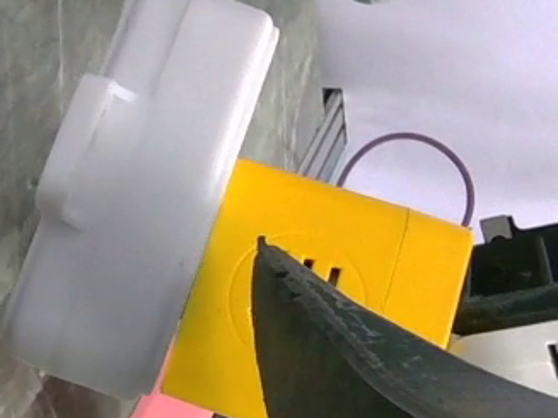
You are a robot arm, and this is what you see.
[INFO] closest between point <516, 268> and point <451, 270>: Point <451, 270>.
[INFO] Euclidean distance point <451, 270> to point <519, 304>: 3 cm.
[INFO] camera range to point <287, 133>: 70 cm.
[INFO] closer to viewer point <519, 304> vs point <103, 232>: Point <103, 232>.
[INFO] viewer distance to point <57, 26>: 34 cm.
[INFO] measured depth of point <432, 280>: 18 cm.
